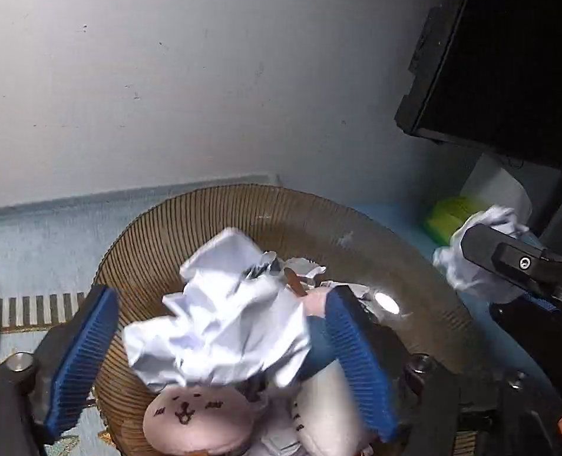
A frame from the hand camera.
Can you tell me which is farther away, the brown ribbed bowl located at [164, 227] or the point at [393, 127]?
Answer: The point at [393, 127] is further.
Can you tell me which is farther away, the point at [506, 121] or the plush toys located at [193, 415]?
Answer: The point at [506, 121] is further.
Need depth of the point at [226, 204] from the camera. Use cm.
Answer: Maybe 27.0 cm.
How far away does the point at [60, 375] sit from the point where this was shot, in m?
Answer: The camera is 0.067 m from the point at [60, 375].
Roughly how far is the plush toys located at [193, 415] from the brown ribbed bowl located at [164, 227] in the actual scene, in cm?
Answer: Estimated: 12.6 cm.
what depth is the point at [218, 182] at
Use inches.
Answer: The camera is 13.4 in from the point at [218, 182].
